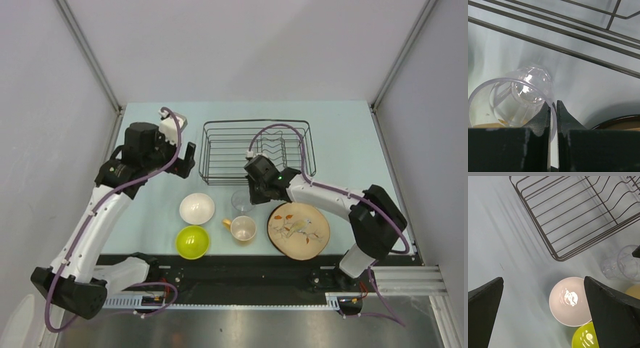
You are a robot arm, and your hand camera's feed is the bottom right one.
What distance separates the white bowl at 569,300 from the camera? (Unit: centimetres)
38 centimetres
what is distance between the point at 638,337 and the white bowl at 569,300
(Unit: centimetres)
32 centimetres
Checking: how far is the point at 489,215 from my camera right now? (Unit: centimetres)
42 centimetres
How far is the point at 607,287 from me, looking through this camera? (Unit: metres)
0.11 metres
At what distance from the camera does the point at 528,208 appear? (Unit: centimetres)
42 centimetres
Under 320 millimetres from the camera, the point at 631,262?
No
